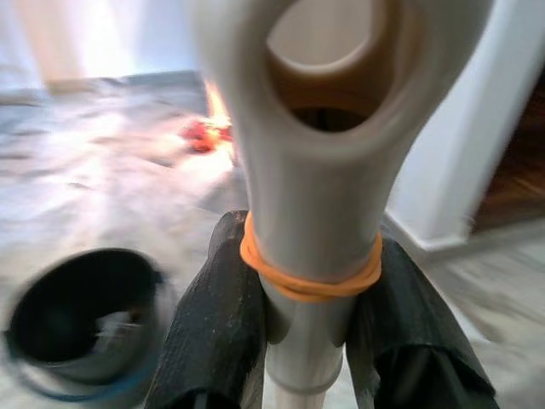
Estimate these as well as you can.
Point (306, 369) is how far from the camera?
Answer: 86 mm.
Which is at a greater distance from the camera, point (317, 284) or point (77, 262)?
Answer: Point (77, 262).
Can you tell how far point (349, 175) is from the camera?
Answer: 62 mm.
